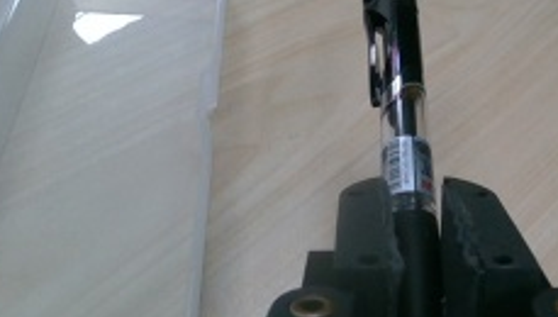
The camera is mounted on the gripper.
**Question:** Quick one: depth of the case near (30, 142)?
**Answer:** about 19.6 centimetres

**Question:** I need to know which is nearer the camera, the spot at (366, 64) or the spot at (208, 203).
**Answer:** the spot at (208, 203)

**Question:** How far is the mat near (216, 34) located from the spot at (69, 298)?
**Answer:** no mat visible

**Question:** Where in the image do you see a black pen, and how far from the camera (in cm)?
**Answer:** (405, 128), 11.6 centimetres

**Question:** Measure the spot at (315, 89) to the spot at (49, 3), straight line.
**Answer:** about 11.2 centimetres

